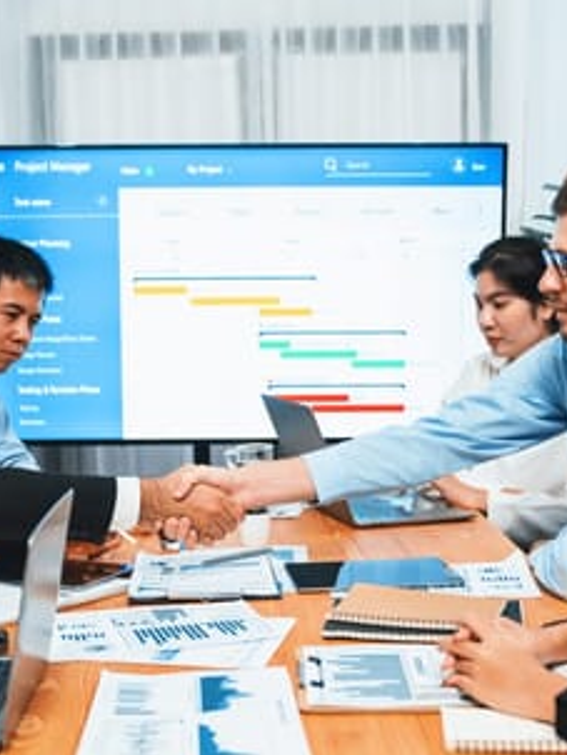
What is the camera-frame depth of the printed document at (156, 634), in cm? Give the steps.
Edge pixels: (51, 640), (293, 627)
Real span parallel to the image plane ~ 34.0 cm
Apparent span = sqrt((293 - 51)**2 + (640 - 627)**2) = 242 px
Focal length ~ 1060 px
Distance from the camera = focal length * real span / apparent span = 1060 * 34.0 / 242 = 148.9 cm
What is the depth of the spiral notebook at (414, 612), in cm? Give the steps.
Edge pixels: (333, 606), (502, 615)
Real span parallel to the image plane ~ 23.6 cm
Apparent span = sqrt((502 - 333)**2 + (615 - 606)**2) = 169 px
Distance from the camera = focal length * real span / apparent span = 1060 * 23.6 / 169 = 148.0 cm
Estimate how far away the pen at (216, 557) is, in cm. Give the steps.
Edge pixels: (160, 562), (272, 550)
Real span parallel to the image plane ~ 20.5 cm
Apparent span = sqrt((272 - 160)**2 + (562 - 550)**2) = 113 px
Distance from the camera = focal length * real span / apparent span = 1060 * 20.5 / 113 = 192.3 cm
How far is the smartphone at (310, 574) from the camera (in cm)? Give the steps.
Edge pixels: (284, 566), (344, 564)
Real span parallel to the image plane ~ 10.0 cm
Apparent span = sqrt((344 - 284)**2 + (566 - 564)**2) = 60 px
Distance from the camera = focal length * real span / apparent span = 1060 * 10.0 / 60 = 176.7 cm
